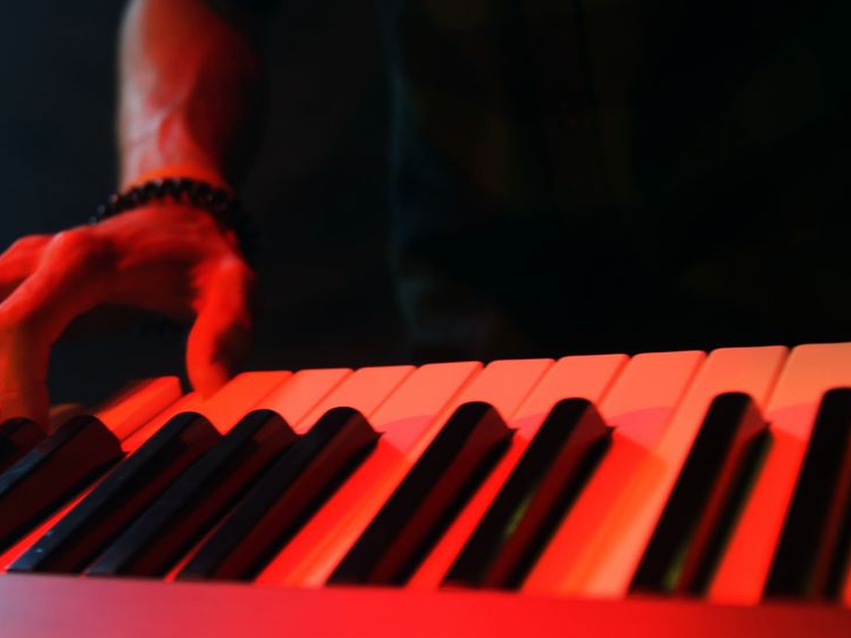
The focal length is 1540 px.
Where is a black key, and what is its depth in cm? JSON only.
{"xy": [19, 496], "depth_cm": 46.6}
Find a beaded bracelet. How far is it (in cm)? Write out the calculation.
Pixel: (190, 199)
Edges: (113, 194), (250, 219)
Apparent span = √((250 - 113)² + (219 - 194)²) = 139 px
Actual span ≈ 6.2 cm
Depth = focal length × actual span / apparent span = 1540 × 6.2 / 139 = 68.7 cm
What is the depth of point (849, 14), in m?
0.72
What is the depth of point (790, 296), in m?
0.74
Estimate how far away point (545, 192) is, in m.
0.79
